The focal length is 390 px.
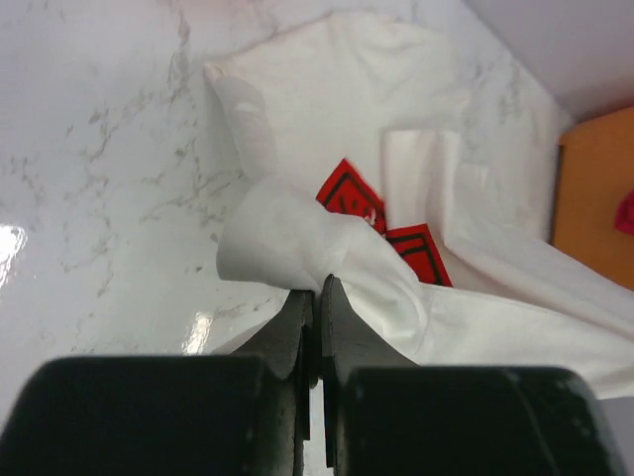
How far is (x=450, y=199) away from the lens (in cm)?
49.7

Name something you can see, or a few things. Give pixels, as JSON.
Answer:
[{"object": "white fabric", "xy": [297, 238]}]

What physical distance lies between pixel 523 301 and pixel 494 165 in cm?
27.8

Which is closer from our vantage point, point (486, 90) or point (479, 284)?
point (479, 284)

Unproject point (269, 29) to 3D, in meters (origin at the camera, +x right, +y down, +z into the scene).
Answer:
(-0.057, -0.226, 0.415)

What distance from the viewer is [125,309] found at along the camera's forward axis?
0.331 meters

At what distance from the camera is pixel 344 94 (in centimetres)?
46.6

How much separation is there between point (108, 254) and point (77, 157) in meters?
0.083

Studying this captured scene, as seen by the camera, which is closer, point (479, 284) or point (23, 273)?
point (23, 273)

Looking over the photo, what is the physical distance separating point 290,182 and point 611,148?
1.859 feet

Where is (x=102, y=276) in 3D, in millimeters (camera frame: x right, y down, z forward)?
(-184, 31, 323)

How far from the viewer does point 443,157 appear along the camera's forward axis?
0.507 metres

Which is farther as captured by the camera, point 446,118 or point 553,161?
point 553,161

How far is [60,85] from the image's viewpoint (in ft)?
1.020

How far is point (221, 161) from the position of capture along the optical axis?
0.381m

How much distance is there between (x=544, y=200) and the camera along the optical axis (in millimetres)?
705

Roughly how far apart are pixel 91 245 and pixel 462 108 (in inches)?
20.67

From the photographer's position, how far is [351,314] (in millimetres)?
104
